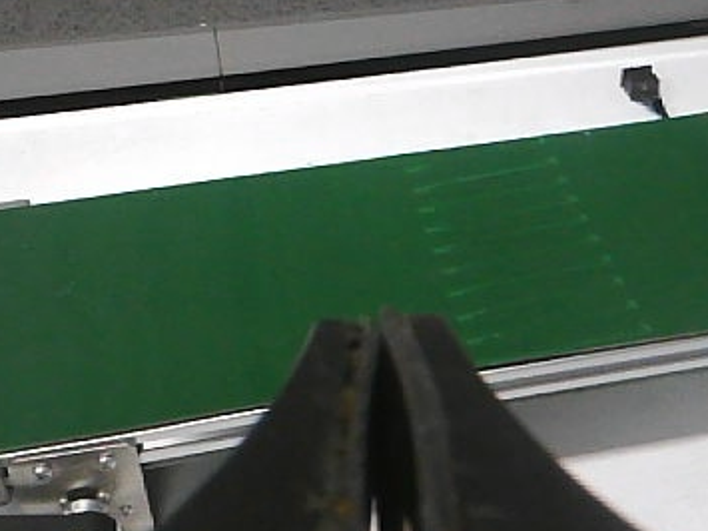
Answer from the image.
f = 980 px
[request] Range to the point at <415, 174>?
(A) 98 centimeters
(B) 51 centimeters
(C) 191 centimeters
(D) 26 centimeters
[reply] B
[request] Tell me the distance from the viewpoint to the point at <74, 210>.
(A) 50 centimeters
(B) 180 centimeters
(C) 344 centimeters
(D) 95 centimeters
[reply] A
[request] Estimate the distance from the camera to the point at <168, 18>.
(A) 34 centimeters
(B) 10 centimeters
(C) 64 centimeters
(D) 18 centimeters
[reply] C
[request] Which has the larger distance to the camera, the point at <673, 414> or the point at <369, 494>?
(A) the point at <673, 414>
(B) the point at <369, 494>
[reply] A
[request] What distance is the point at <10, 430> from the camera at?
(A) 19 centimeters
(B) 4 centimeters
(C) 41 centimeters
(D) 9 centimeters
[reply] C
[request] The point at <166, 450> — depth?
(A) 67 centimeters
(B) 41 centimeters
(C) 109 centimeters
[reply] B
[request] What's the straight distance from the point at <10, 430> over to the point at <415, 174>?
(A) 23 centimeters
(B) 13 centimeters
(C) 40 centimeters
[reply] A
